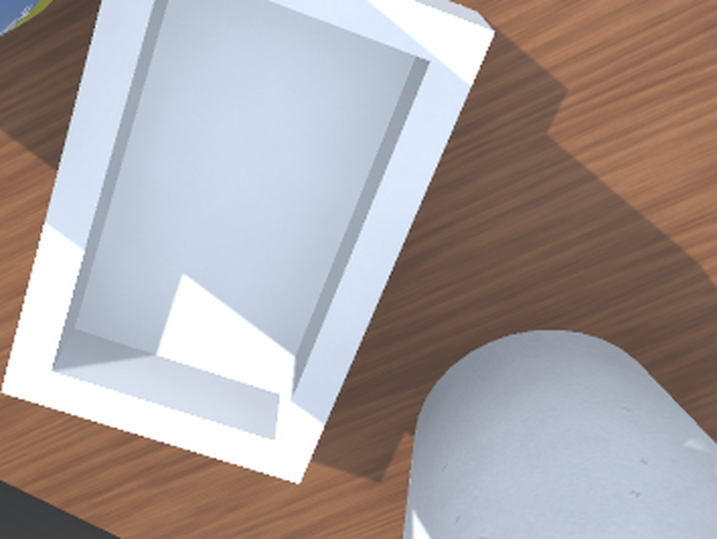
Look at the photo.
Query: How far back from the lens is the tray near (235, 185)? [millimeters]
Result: Approx. 174 millimeters
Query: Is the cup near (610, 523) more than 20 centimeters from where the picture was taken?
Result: No
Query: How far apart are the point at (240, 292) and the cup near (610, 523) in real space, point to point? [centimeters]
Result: Approx. 8.7 centimeters
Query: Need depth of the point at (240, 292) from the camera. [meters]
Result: Approx. 0.183 meters
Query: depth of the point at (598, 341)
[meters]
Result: Approx. 0.189 meters
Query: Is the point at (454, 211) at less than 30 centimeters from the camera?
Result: Yes
